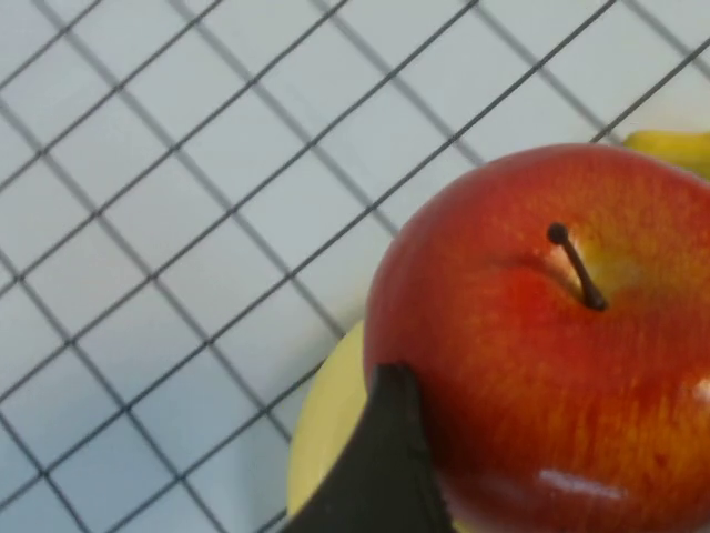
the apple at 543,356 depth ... 92 millimetres
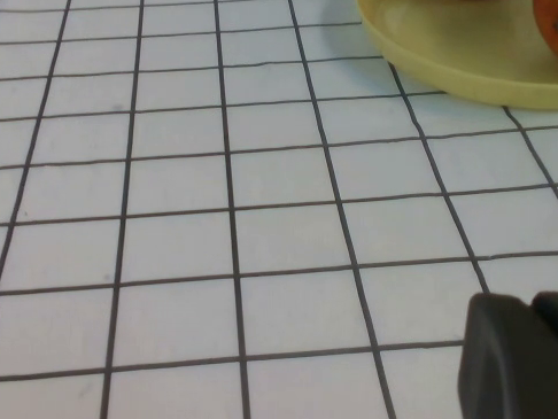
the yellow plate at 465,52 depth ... 407 millimetres
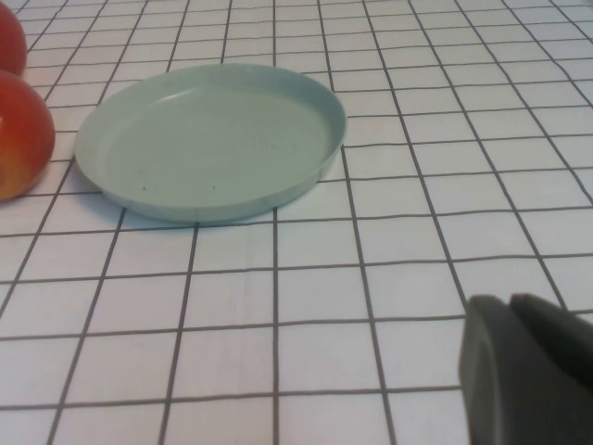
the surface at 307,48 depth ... 547 millimetres
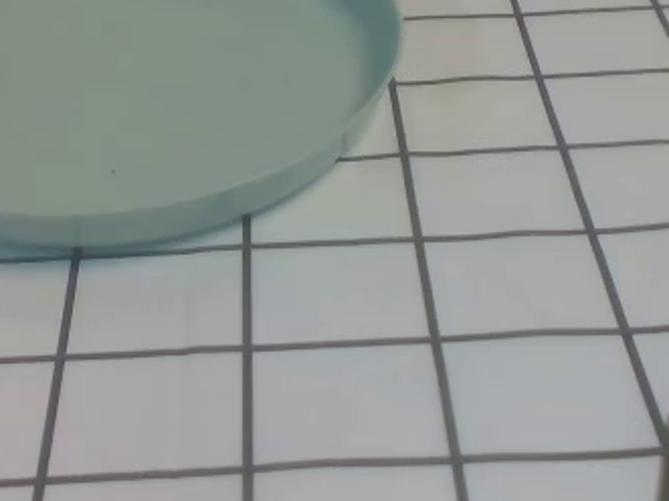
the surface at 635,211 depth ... 373 millimetres
